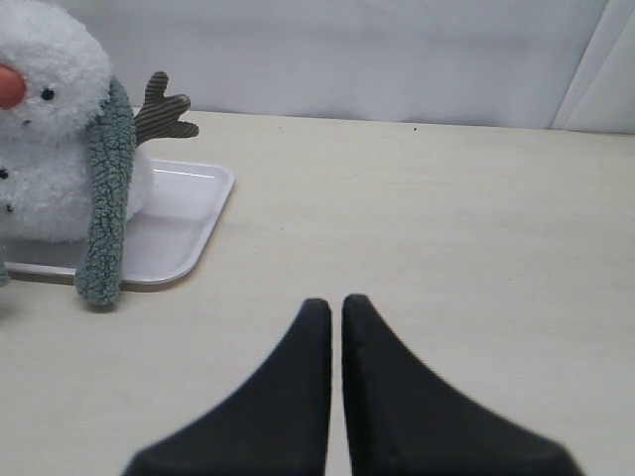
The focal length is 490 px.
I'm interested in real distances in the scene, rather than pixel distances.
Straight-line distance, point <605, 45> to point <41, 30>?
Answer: 25.3 inches.
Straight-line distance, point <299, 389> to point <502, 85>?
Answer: 26.9 inches.
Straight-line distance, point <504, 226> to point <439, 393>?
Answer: 17.7 inches.
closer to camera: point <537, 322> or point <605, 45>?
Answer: Point <537, 322>.
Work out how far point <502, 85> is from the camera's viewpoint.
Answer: 26.5 inches.
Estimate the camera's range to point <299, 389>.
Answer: 2.9 inches.
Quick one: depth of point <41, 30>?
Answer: 13.0 inches.
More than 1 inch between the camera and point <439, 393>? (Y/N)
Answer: Y.
